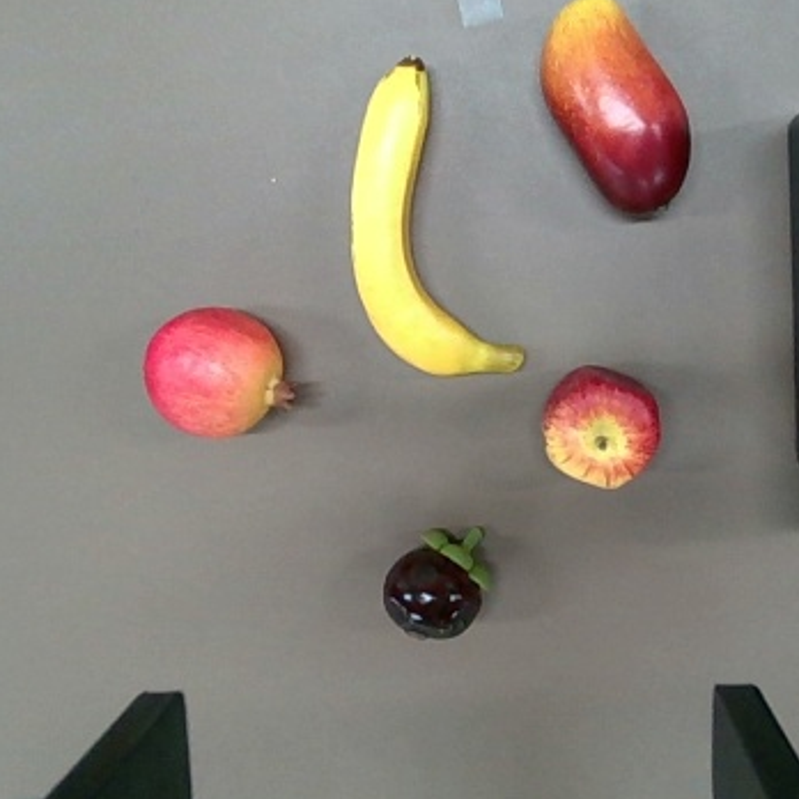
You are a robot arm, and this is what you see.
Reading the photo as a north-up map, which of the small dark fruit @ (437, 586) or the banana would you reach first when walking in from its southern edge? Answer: the small dark fruit
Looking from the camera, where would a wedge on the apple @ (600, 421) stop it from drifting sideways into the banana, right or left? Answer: left
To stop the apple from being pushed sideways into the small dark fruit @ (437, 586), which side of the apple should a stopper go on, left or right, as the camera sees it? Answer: left
